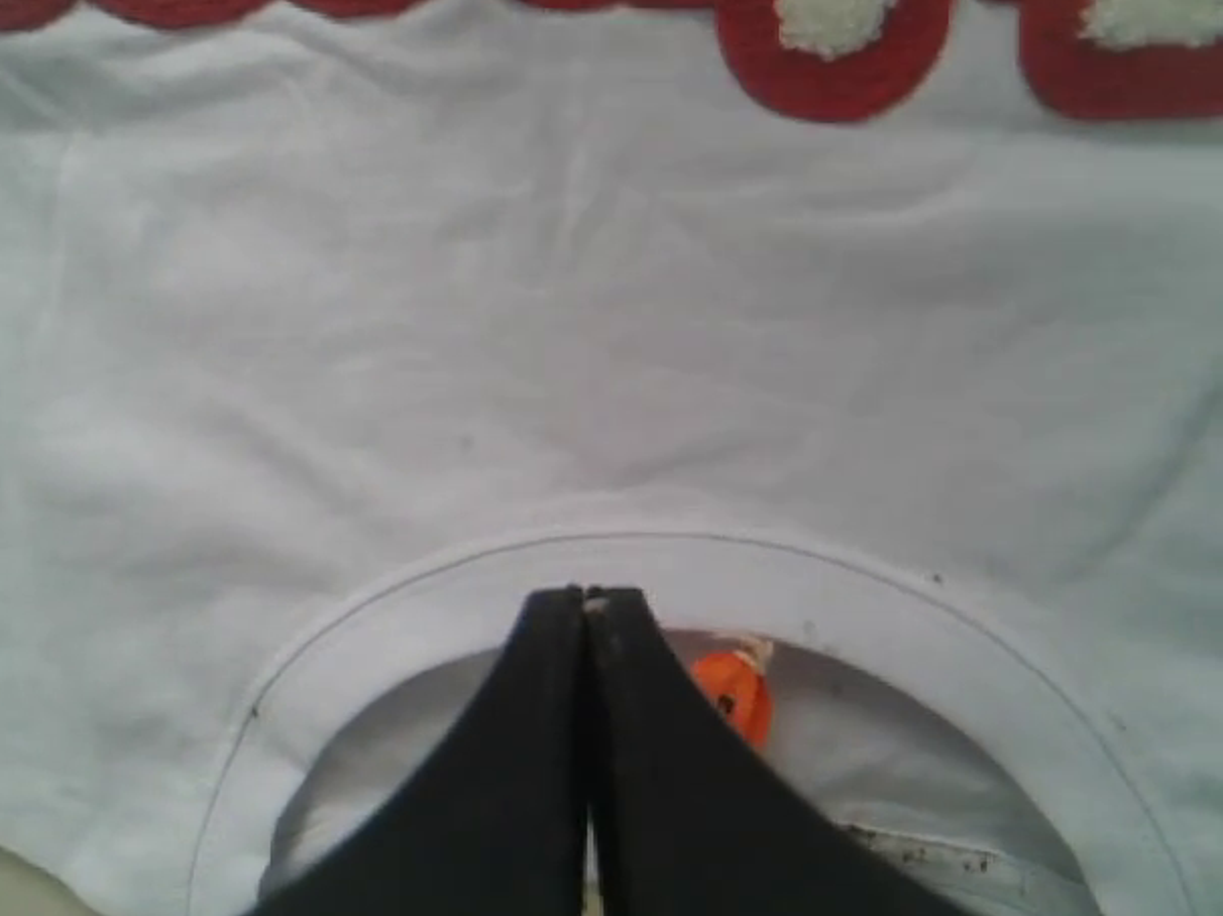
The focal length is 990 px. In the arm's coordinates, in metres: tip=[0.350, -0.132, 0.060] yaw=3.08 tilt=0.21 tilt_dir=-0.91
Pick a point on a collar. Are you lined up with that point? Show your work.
Collar: at (899, 624)
Spot straight below the gripper: (635, 485)
Offset right in the image ≈ 0.048 m
Offset up in the image ≈ -0.021 m
Image right, in the arm's axes = (cos(yaw), sin(yaw)) = (cos(3.08), sin(3.08)) = (-0.998, 0.062)
Image up, in the arm's axes = (-sin(yaw), cos(yaw)) = (-0.062, -0.998)
Move = offset right × image right + offset up × image up = 0.048 × (-0.998, 0.062) + (-0.021) × (-0.062, -0.998) = (-0.047, 0.024) m
Target = tip + move = (0.350, -0.132) + (-0.047, 0.024) = (0.303, -0.108) m
Length of the move = √((-0.047)² + 0.024²) = 0.053 m
Lined up (within 0.02 m)? 0.053 ≥ 0.02, so no
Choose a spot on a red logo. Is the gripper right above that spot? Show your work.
Red logo: at (822, 89)
Spot straight below the gripper: (635, 485)
Offset right in the image ≈ 0.032 m
Offset up in the image ≈ 0.073 m
Image right, in the arm's axes = (cos(yaw), sin(yaw)) = (cos(3.08), sin(3.08)) = (-0.998, 0.062)
Image up, in the arm's axes = (-sin(yaw), cos(yaw)) = (-0.062, -0.998)
Move = offset right × image right + offset up × image up = 0.032 × (-0.998, 0.062) + 0.073 × (-0.062, -0.998) = (-0.036, -0.071) m
Target = tip + move = (0.350, -0.132) + (-0.036, -0.071) = (0.314, -0.203) m
Length of the move = √((-0.036)² + (-0.071)²) = 0.080 m
Lined up (within 0.02 m)? 0.080 ≥ 0.02, so no
